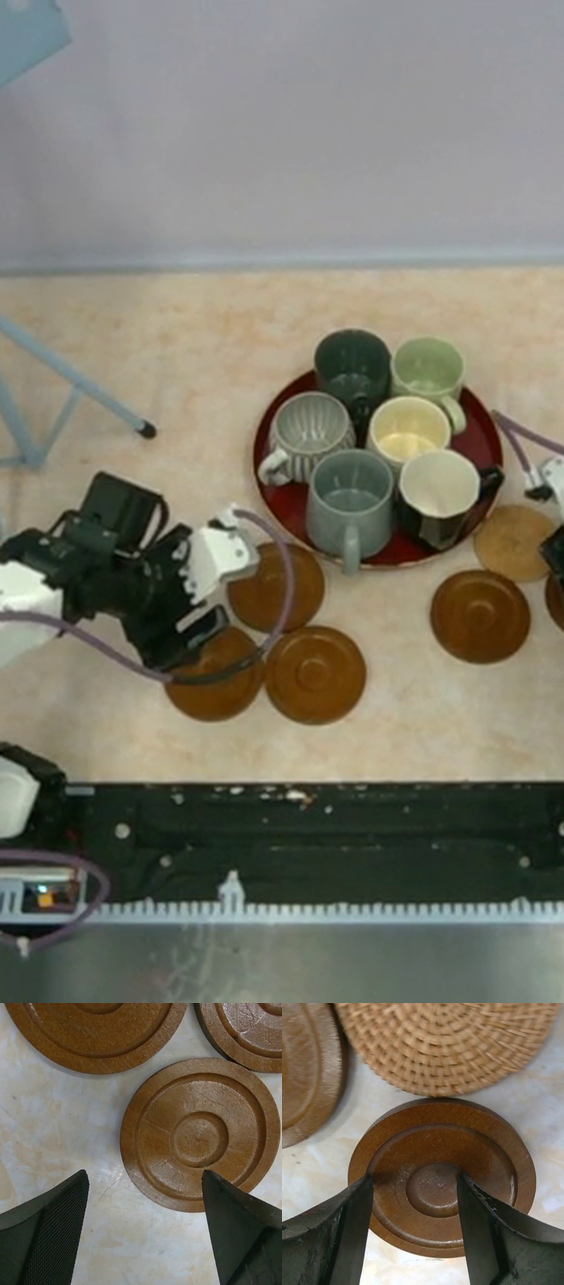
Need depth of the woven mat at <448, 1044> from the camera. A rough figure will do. ~5 inches
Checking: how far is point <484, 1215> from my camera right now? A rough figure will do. ~3 inches
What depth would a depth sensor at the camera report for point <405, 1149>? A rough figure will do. ~6 inches
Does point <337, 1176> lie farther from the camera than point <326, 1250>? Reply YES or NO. YES
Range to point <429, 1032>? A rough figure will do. ~5 inches
